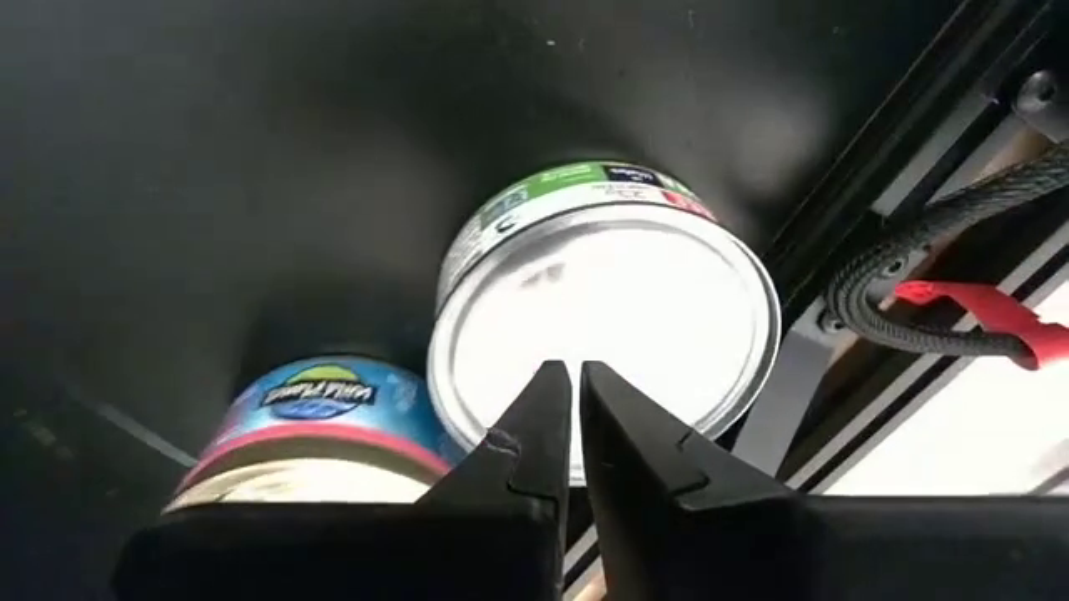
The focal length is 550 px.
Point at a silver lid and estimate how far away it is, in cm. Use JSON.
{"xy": [625, 284], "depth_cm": 13.0}
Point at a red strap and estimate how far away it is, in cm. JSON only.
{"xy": [1004, 316], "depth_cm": 16.4}
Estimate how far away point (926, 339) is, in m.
0.168
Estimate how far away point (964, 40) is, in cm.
13.2
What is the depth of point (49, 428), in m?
0.179
